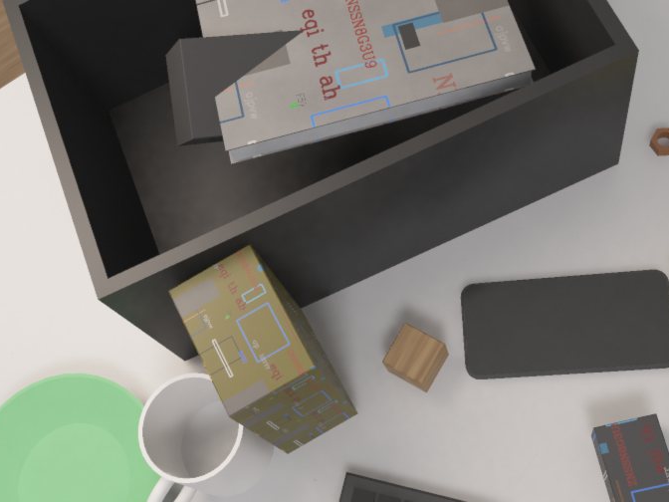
Compute the depth of the phone at (568, 325) in camera coordinates.
(A) 2284 mm
(B) 729 mm
(C) 1291 mm
(D) 4042 mm
B
Quick one: depth of the block at (415, 357)?
(A) 399 mm
(B) 717 mm
(C) 222 mm
B
Say the depth of the nut at (667, 134).
(A) 150 mm
(B) 768 mm
(C) 446 mm
(D) 259 mm
B
Which sits in front relative to the camera, the surface at (192, 174) or the surface at (418, 181)?
(A) the surface at (418, 181)
(B) the surface at (192, 174)
A
Range to the surface at (227, 486)?
(A) 1548 mm
(B) 706 mm
(C) 3391 mm
B
